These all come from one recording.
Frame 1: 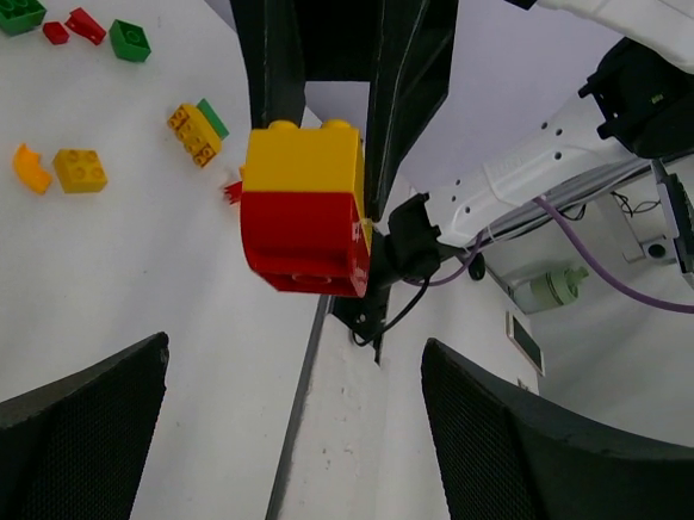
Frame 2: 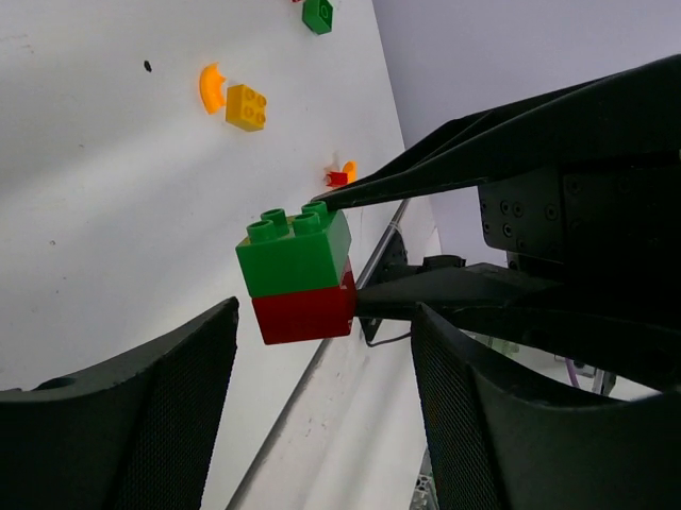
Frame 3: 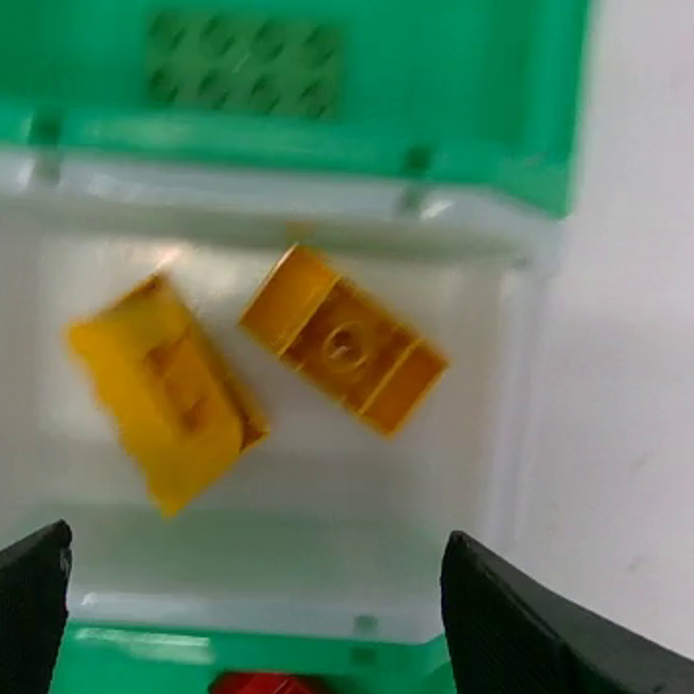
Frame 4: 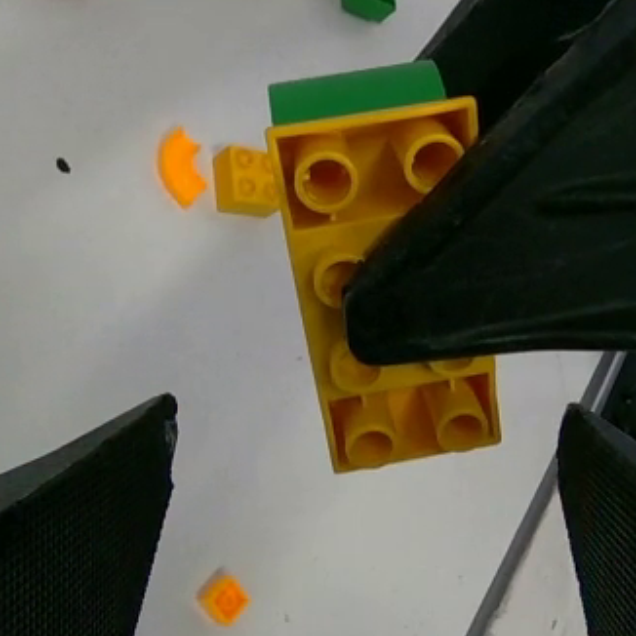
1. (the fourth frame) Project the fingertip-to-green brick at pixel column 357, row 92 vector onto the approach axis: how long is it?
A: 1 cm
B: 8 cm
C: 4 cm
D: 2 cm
D
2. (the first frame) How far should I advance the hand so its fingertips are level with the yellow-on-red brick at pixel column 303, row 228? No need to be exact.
1 cm
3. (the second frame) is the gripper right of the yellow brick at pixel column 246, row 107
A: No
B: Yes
B
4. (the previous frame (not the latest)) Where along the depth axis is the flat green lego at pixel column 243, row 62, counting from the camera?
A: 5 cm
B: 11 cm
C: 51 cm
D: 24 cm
D
